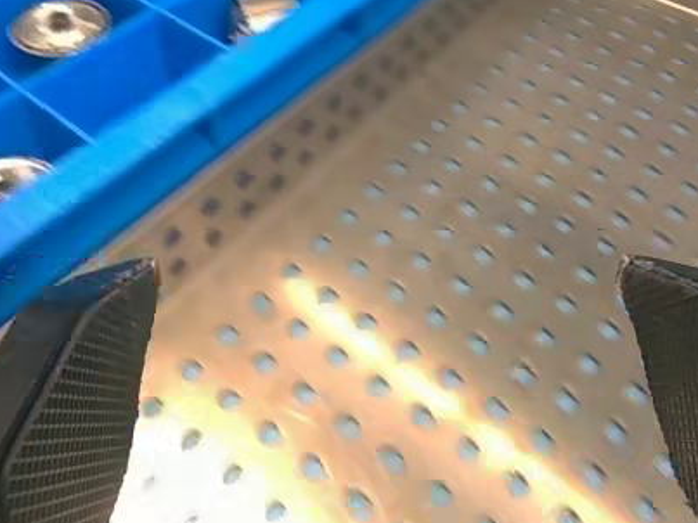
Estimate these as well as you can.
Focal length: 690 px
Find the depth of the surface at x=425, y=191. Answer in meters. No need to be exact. 0.26 m
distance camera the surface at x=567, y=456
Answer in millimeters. 210 mm
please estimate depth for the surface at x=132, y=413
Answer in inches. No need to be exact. 4 in
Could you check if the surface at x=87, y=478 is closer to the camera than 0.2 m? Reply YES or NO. YES
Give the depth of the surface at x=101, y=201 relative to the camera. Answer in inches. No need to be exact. 7 in
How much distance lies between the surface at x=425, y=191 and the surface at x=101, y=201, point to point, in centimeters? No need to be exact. 13 cm
